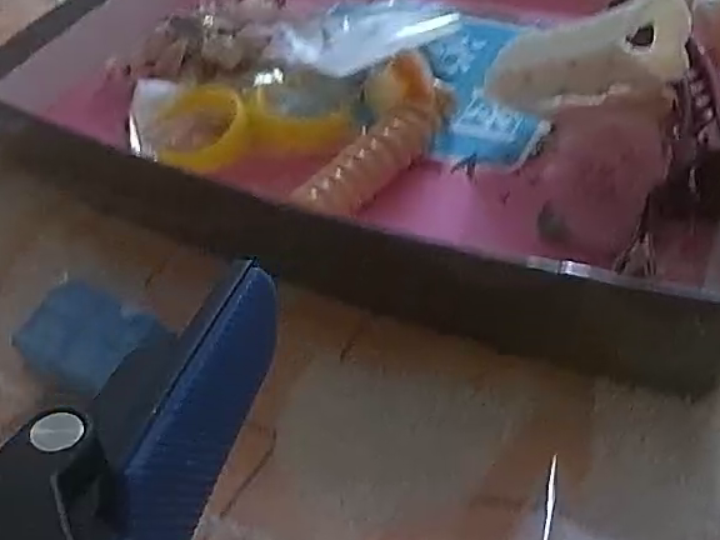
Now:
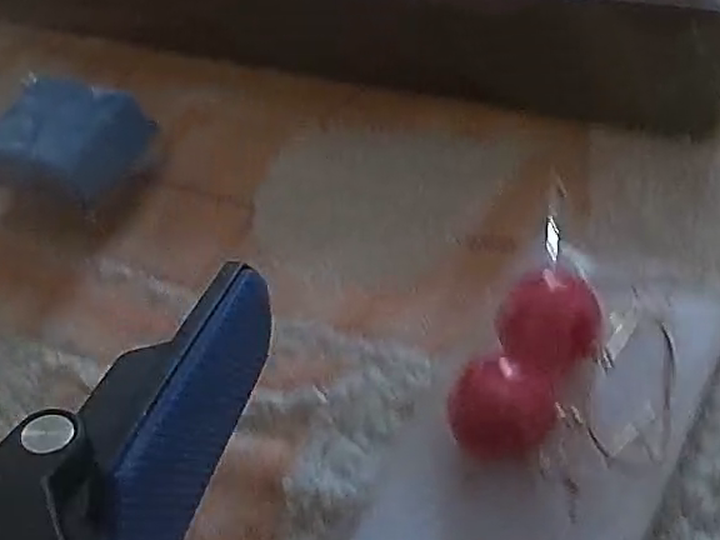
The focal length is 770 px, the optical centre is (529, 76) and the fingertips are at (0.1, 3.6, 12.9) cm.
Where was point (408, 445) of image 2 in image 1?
out of view
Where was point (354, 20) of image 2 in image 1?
[374, 266]
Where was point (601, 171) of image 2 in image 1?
[602, 432]
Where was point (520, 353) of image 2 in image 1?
out of view
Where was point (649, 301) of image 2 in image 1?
out of view
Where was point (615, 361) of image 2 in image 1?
out of view
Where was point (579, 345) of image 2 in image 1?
out of view
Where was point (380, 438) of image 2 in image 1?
out of view
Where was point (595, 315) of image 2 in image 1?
out of view
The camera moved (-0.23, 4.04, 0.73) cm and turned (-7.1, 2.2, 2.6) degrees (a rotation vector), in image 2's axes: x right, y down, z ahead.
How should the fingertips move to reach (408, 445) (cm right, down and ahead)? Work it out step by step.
Match in image 1: out of view, so can't triangulate
Depth: about 11.2 cm
Right of the camera: about -1.9 cm
Down from the camera: about 5.9 cm
Offset = (right, down, depth) - fingertips = (-1.9, 5.9, 11.2) - (0.1, 3.6, 12.9) = (-2.0, 2.3, -1.7) cm
Is that point where the fingertips would close? maybe
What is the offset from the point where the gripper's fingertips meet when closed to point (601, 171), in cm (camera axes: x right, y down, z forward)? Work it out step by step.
Match in image 1: (602, 432)
Lens distortion: too large to triangulate
Depth: about 16.9 cm
Right of the camera = (x - centre x) * depth / focal length = (601 - 529) * 16.9 / 770 = 1.6 cm
Down from the camera = (y - centre y) * depth / focal length = (171 - 76) * 16.9 / 770 = 2.1 cm
Offset = (right, down, depth) - fingertips = (1.6, 2.1, 16.9) - (0.1, 3.6, 12.9) = (1.5, -1.5, 4.0) cm
Is that point where the fingertips would close? no
